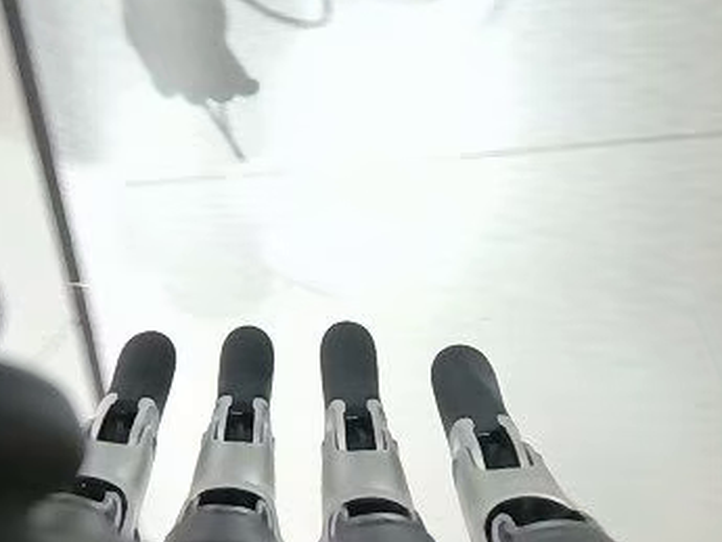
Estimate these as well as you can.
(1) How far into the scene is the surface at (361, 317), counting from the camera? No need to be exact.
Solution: Close to 0.57 meters.
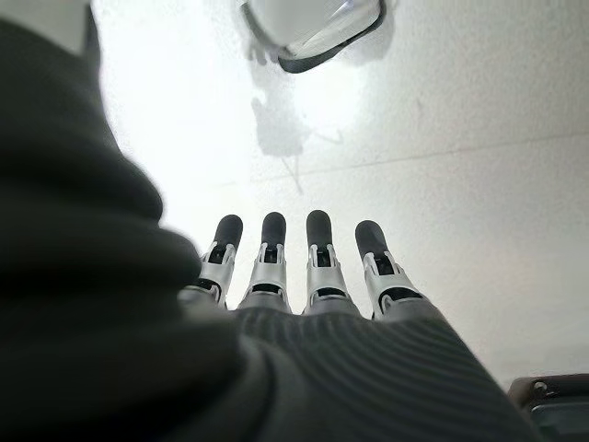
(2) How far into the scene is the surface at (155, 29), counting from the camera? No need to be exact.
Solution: Close to 0.45 meters.
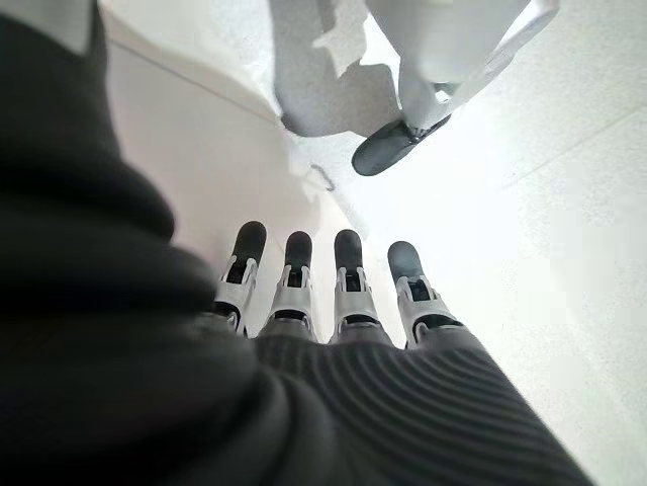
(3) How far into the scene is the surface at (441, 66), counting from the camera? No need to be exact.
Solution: Close to 0.22 meters.
